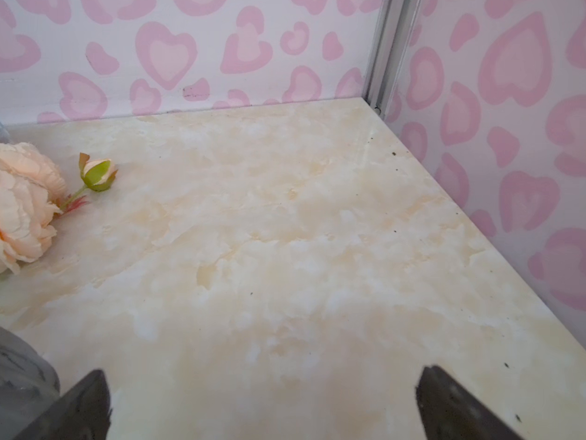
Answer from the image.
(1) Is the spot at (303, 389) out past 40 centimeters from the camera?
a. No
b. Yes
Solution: a
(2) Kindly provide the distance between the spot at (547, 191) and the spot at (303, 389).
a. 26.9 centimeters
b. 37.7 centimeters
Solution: a
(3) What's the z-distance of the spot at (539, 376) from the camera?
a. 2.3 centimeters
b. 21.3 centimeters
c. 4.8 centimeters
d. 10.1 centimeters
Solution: b
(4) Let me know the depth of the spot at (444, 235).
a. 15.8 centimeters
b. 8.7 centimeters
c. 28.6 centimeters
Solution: c
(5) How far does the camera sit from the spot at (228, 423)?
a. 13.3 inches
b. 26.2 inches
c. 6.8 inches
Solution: c
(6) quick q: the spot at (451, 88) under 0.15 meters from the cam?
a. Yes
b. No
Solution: b
